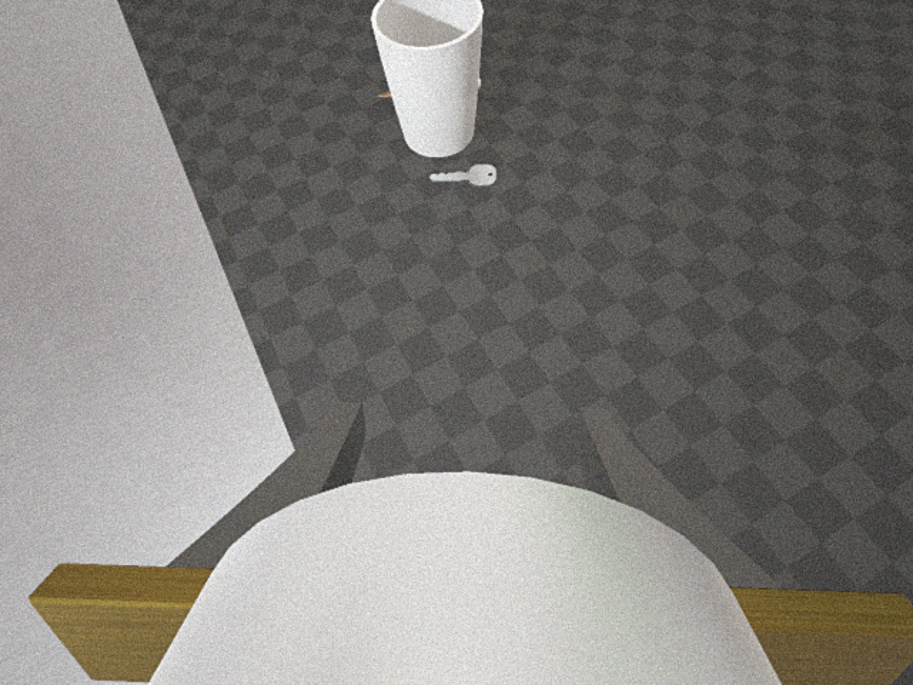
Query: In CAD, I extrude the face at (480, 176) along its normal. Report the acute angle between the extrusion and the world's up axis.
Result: 0 degrees
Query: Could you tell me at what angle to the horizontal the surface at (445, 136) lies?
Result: 84 degrees
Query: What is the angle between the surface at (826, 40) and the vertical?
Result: 90 degrees
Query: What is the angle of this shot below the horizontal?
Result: 67 degrees
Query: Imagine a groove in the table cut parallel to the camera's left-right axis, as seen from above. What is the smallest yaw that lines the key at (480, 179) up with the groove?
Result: 1 degree
